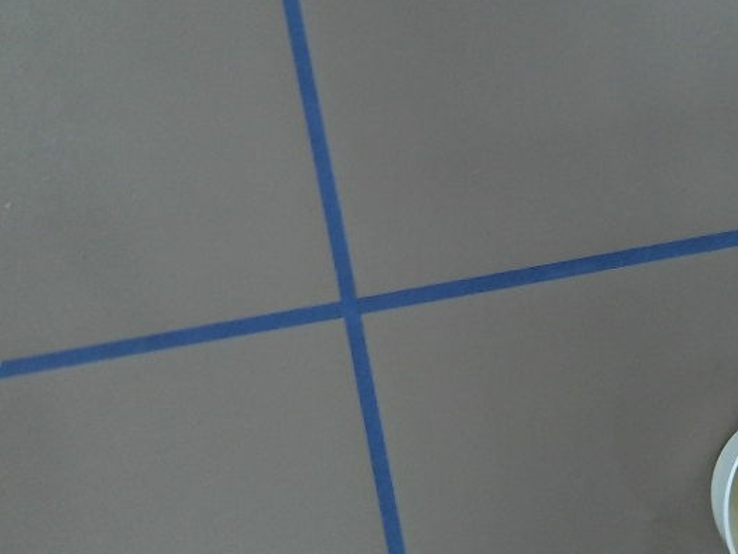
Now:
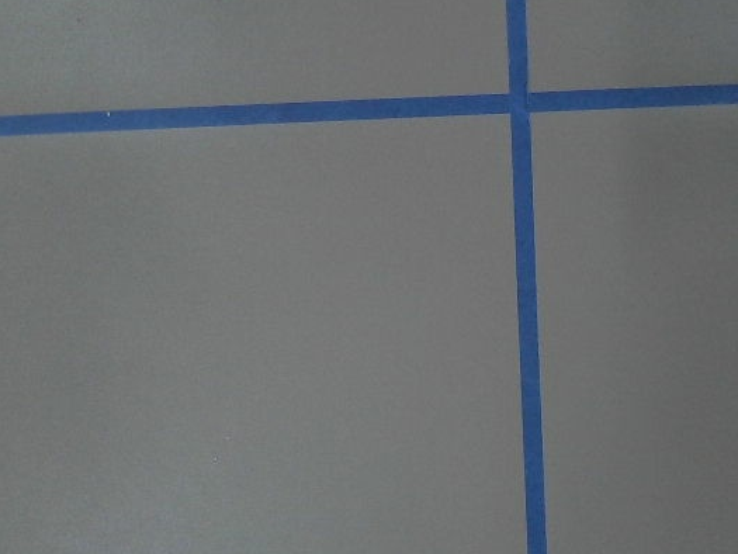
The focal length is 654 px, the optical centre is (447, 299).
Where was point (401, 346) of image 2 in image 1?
[275, 533]
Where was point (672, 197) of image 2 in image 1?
[494, 369]
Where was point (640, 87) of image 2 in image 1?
[451, 280]
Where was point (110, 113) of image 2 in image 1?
[1, 364]
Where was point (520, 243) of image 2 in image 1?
[368, 428]
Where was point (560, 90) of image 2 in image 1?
[383, 292]
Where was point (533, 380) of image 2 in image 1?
[396, 547]
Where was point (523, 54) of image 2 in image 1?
[348, 266]
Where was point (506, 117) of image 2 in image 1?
[341, 321]
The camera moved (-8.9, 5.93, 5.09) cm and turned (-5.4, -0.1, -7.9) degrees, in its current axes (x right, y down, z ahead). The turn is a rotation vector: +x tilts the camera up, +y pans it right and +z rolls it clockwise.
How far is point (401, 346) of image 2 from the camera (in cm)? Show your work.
In image 1: (275, 533)
Lens distortion: small
Without the rotation = (275, 533) rotated by (5.4, 0.1, 7.9) degrees = (255, 441)
Disparity in x = 255 - 401 = -146 px
Pixels from centre = 255 - 447 = -192 px
Depth = (focal length * move right - pixels from centre * move ahead) / disparity = (654 * (-8.9) - (-192) * 5.09) / (-146) = (-5820.6 - (-977.28)) / (-146) = -4843.32 / (-146) = 33.2 cm
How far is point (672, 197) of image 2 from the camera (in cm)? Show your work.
In image 1: (494, 369)
Lens distortion: small
Without the rotation = (494, 369) rotated by (5.4, 0.1, 7.9) degrees = (489, 313)
Disparity in x = 489 - 672 = -183 px
Pixels from centre = 489 - 447 = 42 px
Depth = (focal length * move right - pixels from centre * move ahead) / disparity = (654 * (-8.9) - 42 * 5.09) / (-183) = (-5820.6 - 213.78) / (-183) = -6034.38 / (-183) = 33.0 cm
